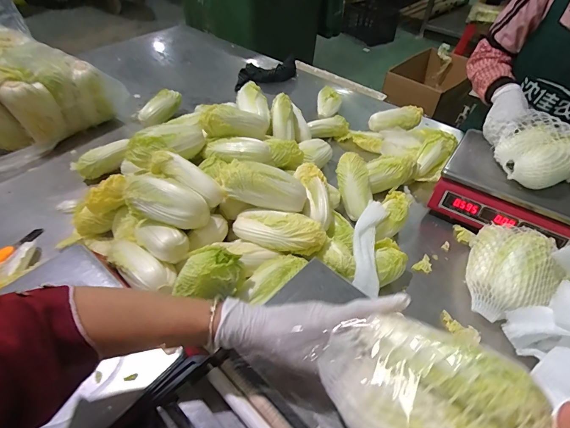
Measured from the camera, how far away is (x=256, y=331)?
1.085 ft

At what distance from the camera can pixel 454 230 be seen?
745 mm

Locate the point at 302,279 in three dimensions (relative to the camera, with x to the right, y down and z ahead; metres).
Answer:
(0.024, 0.093, 0.465)

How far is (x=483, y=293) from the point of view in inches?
23.05

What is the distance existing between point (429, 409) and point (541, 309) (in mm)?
389

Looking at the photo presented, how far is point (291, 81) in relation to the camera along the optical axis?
1241 millimetres

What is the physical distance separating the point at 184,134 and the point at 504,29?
33.84 inches

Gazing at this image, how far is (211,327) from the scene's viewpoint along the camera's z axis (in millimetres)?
330

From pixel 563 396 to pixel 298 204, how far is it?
484 mm

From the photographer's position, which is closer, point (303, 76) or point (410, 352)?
point (410, 352)

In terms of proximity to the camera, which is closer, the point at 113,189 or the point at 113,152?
the point at 113,189

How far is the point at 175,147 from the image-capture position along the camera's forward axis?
66.5cm

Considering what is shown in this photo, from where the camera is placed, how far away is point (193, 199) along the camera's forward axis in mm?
567

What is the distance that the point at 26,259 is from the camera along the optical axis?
0.660 m

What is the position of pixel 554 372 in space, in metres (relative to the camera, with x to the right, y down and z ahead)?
(0.388, 0.228, 0.474)

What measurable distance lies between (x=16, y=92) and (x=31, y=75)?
2.99 inches

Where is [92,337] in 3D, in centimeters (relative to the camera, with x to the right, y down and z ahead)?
(-18.0, 11.5, 30.9)

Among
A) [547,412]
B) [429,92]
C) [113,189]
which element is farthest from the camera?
[429,92]

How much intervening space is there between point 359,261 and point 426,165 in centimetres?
40.5

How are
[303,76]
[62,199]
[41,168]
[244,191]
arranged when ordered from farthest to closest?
[303,76] → [41,168] → [62,199] → [244,191]

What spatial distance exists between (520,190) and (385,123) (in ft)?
1.355

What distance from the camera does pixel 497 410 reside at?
0.810 feet

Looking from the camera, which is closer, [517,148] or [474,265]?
[474,265]
